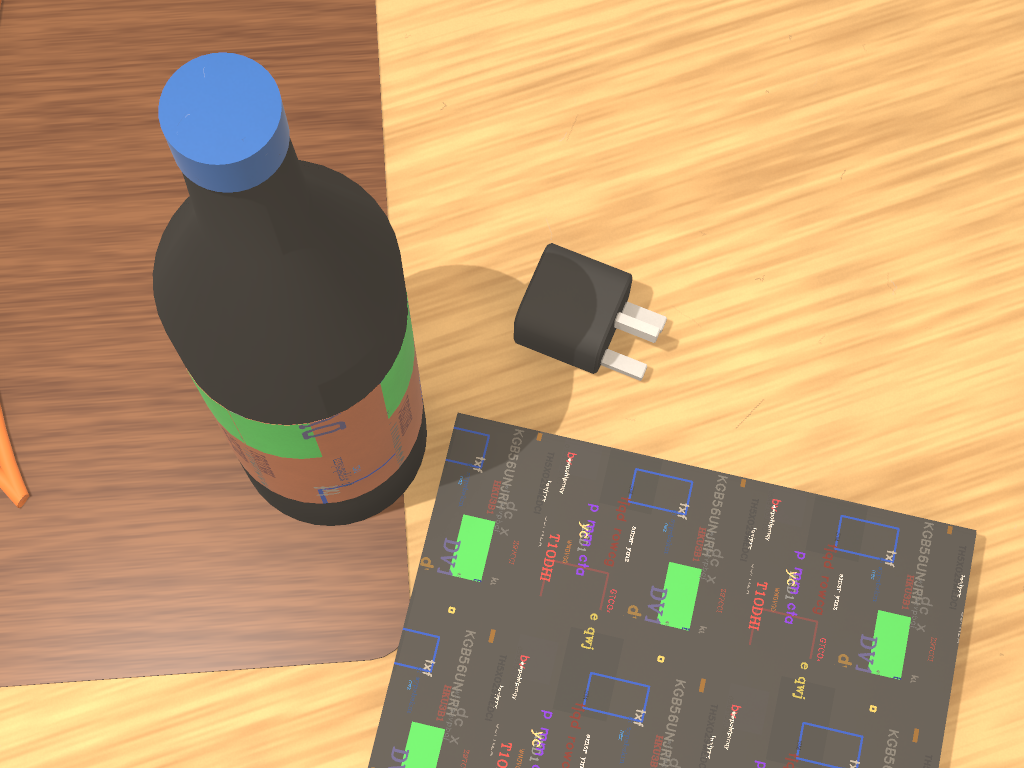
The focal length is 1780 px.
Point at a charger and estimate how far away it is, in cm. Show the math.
Location: (582, 313)
Edge pixels: (526, 290), (655, 340)
Apparent size = sqrt((655 - 526)^2 + (340 - 290)^2) = 138 px
Real size ≈ 5.5 cm
Depth = focal length * real size / apparent size = 1780 * 5.5 / 138 = 70.9 cm
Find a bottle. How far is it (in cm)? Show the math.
Location: (286, 302)
Edge pixels: (175, 348), (391, 227)
Apparent size = sqrt((391 - 175)^2 + (348 - 227)^2) = 248 px
Real size ≈ 7.5 cm
Depth = focal length * real size / apparent size = 1780 * 7.5 / 248 = 53.8 cm
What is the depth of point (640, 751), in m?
0.670
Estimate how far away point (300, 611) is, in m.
0.700
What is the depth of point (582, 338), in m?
0.700
